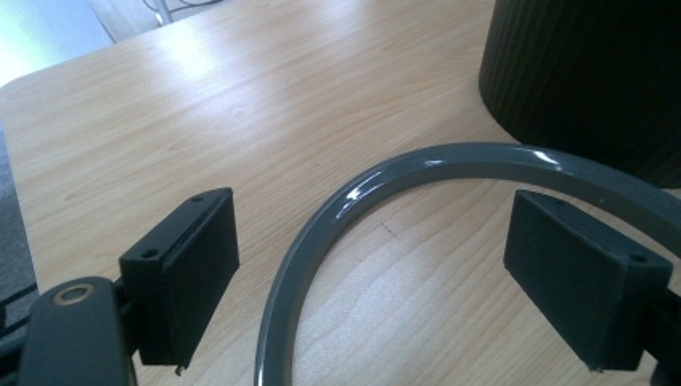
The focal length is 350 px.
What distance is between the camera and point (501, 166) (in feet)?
0.757

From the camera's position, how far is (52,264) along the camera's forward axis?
214 mm

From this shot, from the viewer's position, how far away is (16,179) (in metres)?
0.262

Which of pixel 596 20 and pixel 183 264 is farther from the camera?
pixel 596 20

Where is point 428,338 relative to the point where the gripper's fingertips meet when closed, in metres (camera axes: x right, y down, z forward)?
(0.035, 0.066, 0.063)

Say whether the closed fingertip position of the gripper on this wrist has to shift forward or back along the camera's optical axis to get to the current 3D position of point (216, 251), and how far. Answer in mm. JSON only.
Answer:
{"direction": "back", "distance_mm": 28}

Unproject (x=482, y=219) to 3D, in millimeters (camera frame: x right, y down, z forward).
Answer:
(89, 17, 218)

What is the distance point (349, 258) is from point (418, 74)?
0.194 metres

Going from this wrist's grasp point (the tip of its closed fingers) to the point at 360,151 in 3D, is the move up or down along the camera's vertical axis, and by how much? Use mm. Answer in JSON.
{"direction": "up", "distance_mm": 38}

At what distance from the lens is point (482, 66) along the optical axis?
0.282 meters

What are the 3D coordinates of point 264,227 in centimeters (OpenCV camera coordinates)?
(-4.9, 2.2, 22.3)

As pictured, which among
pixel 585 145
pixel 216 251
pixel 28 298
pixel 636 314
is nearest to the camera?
pixel 636 314

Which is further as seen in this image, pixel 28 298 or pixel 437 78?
pixel 28 298

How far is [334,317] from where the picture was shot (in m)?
0.185

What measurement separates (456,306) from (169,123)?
262 mm

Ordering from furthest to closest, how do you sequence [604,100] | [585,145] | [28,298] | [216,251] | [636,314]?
[28,298]
[585,145]
[604,100]
[216,251]
[636,314]

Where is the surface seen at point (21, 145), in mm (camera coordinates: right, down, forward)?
(-263, -39, 286)

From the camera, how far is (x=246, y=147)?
27.0cm

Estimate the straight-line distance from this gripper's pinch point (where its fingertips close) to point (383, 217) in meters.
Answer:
0.111

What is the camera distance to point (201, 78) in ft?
1.090

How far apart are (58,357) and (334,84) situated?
293 mm

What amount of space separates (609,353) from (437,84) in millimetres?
273

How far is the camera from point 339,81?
31.7 centimetres

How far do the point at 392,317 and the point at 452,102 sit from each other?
0.189 metres

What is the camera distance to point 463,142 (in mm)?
261

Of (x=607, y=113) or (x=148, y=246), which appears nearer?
(x=148, y=246)
